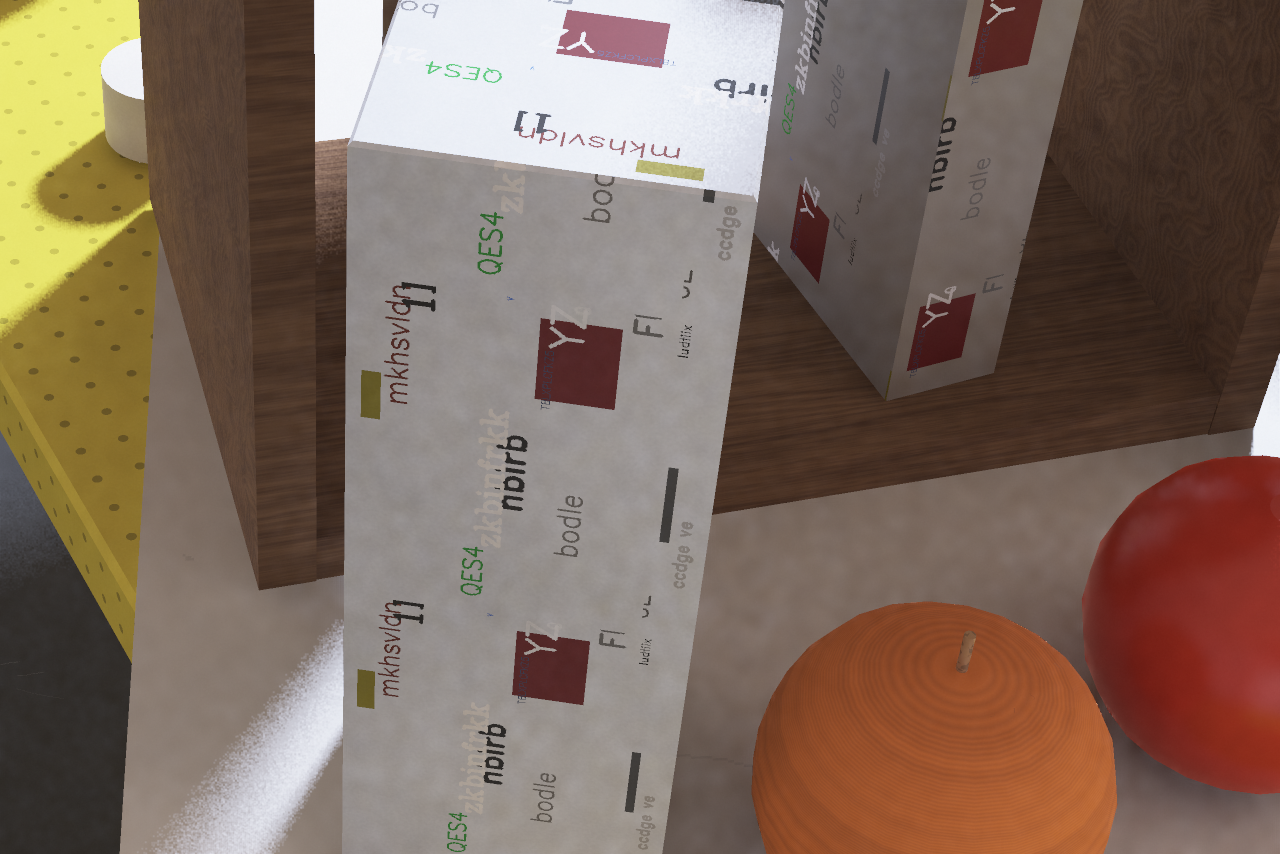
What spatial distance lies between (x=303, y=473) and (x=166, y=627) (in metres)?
0.052

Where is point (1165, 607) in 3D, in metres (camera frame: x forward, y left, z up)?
(0.552, -0.117, -0.040)

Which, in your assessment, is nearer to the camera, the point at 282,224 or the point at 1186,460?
the point at 282,224

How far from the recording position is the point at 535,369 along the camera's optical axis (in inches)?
17.57

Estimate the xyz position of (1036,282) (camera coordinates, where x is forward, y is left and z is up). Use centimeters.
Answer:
(70.7, -11.3, 4.1)

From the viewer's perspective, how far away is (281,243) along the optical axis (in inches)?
21.31

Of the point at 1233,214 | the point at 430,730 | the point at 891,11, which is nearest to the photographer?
the point at 430,730

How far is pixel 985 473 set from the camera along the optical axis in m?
0.666

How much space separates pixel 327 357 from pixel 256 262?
0.378 ft

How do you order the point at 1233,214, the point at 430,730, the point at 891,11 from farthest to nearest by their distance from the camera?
the point at 1233,214 → the point at 891,11 → the point at 430,730

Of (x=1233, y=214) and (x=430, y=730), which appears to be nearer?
(x=430, y=730)

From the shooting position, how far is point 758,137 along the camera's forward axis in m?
0.429

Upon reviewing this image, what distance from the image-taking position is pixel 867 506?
653 millimetres

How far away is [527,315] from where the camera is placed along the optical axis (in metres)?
0.438

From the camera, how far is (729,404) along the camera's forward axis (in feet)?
2.153

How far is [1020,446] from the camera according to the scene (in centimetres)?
66.5

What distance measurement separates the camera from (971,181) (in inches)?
24.37

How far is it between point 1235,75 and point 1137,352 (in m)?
0.084

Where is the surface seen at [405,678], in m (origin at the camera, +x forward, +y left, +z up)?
(0.506, 0.048, -0.051)

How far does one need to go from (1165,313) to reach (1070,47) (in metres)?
0.122

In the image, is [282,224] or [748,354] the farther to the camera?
[748,354]

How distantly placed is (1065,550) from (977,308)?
0.068 m

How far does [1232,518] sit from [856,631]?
0.094 metres
